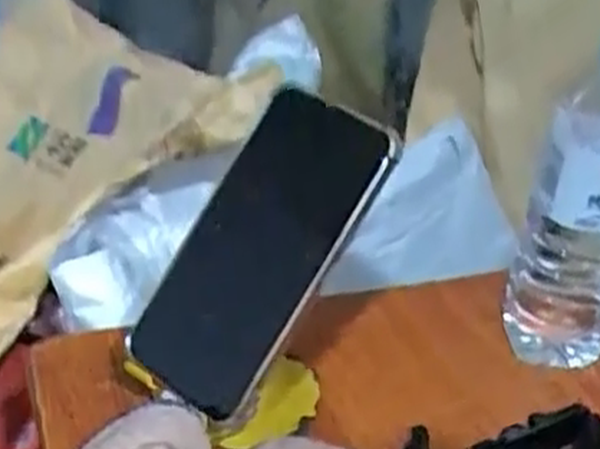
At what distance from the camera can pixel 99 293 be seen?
1.973 feet

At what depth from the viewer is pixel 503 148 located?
1.213 m

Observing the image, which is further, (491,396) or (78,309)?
(78,309)

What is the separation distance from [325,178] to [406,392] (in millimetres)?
161

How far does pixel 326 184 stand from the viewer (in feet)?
1.460

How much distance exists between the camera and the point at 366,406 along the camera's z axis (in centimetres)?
51.7

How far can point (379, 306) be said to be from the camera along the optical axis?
587 mm

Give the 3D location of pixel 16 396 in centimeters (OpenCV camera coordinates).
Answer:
(-26.7, 16.2, 82.3)

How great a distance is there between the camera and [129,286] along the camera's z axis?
2.001ft

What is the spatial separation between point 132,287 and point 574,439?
12.19 inches

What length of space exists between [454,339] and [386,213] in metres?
0.273

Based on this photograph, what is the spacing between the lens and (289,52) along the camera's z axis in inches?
51.57

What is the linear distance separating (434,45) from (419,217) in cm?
34.6

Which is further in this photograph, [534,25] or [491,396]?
[534,25]

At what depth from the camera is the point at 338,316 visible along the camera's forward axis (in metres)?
0.575

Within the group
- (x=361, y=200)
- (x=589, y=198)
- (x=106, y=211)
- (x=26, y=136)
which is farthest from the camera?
(x=26, y=136)

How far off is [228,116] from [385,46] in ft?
3.452

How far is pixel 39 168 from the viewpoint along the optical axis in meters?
0.994

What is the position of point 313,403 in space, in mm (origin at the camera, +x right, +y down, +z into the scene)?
(8, 100, 488)

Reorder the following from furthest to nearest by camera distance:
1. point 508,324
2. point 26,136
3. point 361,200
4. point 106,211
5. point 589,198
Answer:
point 26,136 → point 106,211 → point 508,324 → point 589,198 → point 361,200

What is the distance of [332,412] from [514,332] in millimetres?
140

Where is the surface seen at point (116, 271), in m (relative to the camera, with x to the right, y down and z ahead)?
(-0.127, 0.033, 0.606)

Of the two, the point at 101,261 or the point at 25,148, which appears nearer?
the point at 101,261
